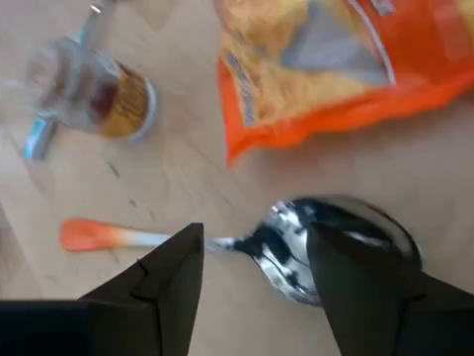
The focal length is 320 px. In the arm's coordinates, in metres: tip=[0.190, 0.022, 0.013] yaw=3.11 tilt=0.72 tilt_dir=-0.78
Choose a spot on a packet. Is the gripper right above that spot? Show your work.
Packet: at (335, 64)
Spot straight below the gripper: (277, 231)
Offset right in the image ≈ 0.027 m
Offset up in the image ≈ 0.057 m
Image right, in the arm's axes = (cos(yaw), sin(yaw)) = (cos(3.11), sin(3.11)) = (-1.000, 0.032)
Image up, in the arm's axes = (-sin(yaw), cos(yaw)) = (-0.032, -1.000)
Move = offset right × image right + offset up × image up = 0.027 × (-1.000, 0.032) + 0.057 × (-0.032, -1.000) = (-0.029, -0.056) m
New position = tip + move = (0.190, 0.022) + (-0.029, -0.056) = (0.161, -0.034) m
Distance to move = √((-0.029)² + (-0.056)²) = 0.063 m
Lined up (within 0.02 m)? 0.063 ≥ 0.02, so no
